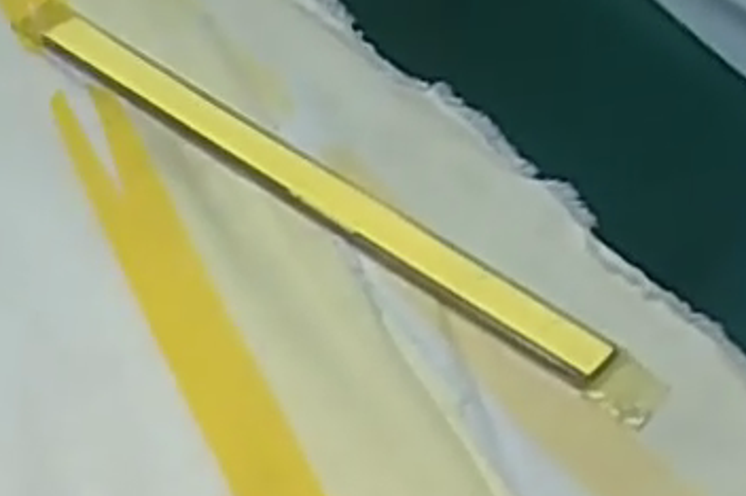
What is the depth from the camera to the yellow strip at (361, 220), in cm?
30.8
